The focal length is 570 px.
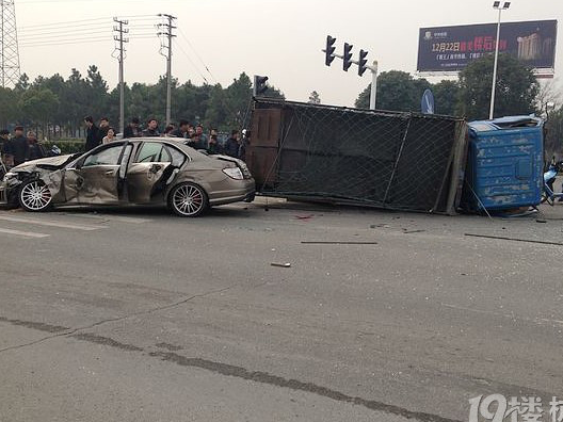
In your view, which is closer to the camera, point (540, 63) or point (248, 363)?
point (248, 363)

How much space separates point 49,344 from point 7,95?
6958 centimetres

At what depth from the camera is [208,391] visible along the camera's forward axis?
369 cm

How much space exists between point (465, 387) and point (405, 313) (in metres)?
1.54

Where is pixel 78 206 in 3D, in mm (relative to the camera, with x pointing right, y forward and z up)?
(-4030, 11313, 96)

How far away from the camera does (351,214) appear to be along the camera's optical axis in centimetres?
1209

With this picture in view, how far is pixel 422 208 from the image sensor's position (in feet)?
40.0

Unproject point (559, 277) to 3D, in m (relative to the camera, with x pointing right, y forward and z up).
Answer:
(3.34, 6.73, -0.80)

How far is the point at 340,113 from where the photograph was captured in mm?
12323

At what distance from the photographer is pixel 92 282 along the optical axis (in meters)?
6.24

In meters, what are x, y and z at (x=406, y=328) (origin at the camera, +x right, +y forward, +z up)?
(1.09, 4.88, -1.02)

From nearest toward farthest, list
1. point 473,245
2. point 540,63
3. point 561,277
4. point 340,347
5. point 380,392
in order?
1. point 380,392
2. point 340,347
3. point 561,277
4. point 473,245
5. point 540,63

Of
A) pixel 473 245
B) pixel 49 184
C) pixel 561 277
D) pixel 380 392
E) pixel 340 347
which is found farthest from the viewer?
pixel 49 184

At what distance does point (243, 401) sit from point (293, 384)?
1.31 feet

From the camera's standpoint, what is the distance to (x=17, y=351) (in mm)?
4318

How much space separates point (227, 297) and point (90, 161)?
6.49 metres

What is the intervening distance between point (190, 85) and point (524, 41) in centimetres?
4262

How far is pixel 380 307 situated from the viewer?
5471mm

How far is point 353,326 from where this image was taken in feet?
16.2

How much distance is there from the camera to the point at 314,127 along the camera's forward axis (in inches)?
492

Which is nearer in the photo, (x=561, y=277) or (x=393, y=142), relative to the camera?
(x=561, y=277)

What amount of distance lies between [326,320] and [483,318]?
1.46 m

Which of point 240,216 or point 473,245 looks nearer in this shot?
point 473,245
